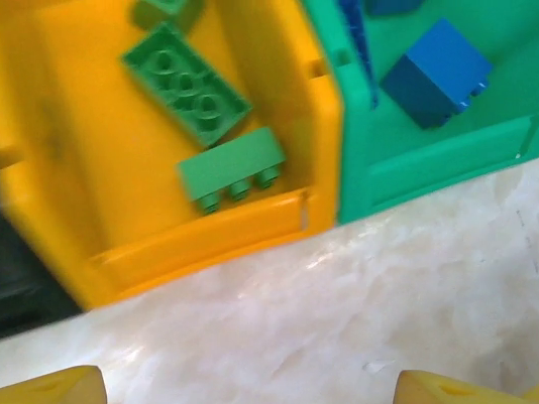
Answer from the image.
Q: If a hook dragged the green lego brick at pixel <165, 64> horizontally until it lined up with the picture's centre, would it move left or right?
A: Right.
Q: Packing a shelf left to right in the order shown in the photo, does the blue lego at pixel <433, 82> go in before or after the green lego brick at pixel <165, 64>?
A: After.
